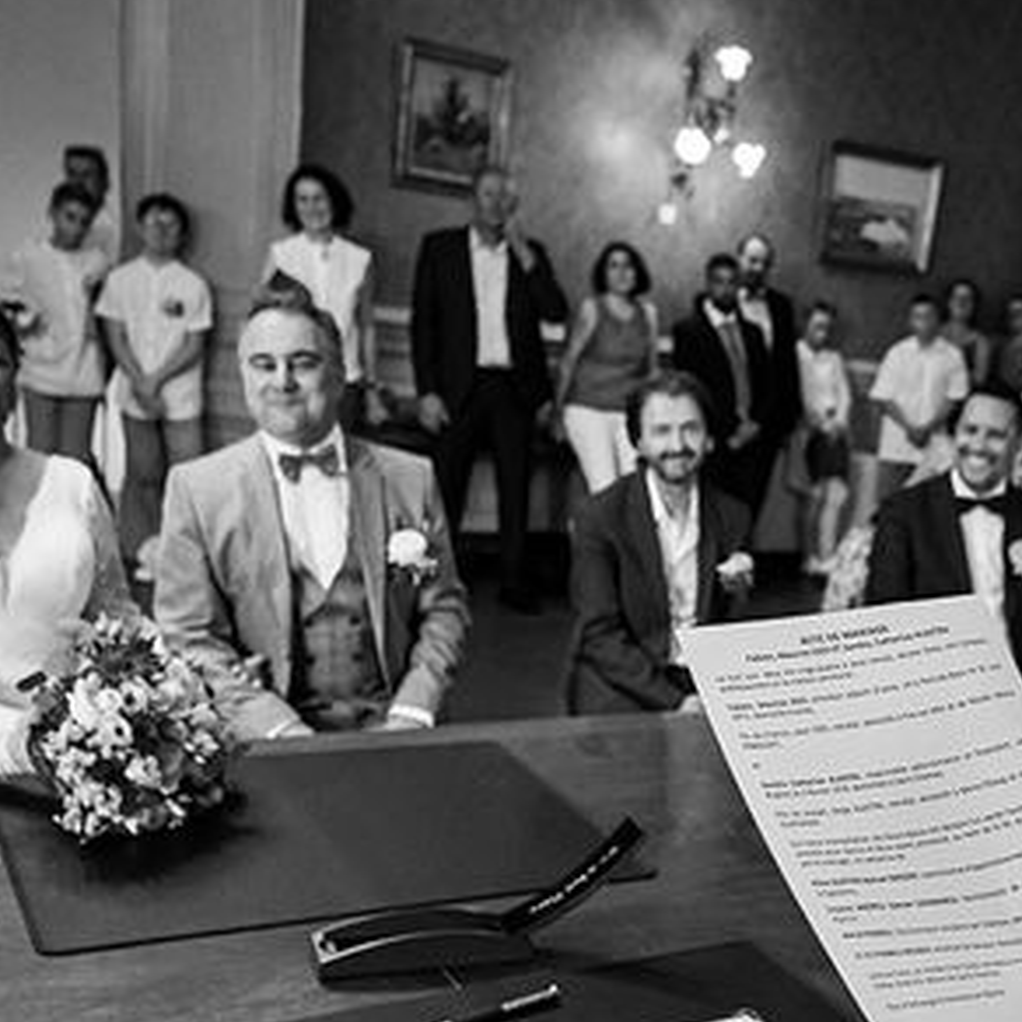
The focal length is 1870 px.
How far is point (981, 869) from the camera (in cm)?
127.2
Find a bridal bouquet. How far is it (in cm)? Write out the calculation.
Position in the image: (127, 733)
Edge pixels: (103, 617), (148, 831)
Size in pixels = √((148 − 103)² + (831 − 617)²) = 219 px
Physical size ≈ 20.9 cm
Distance = focal length × physical size ÷ size in pixels = 1870 × 20.9 ÷ 219 = 178.5 cm
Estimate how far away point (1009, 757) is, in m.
1.326
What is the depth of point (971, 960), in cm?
122.3
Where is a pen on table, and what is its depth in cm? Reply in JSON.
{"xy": [495, 1013], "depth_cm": 148.0}
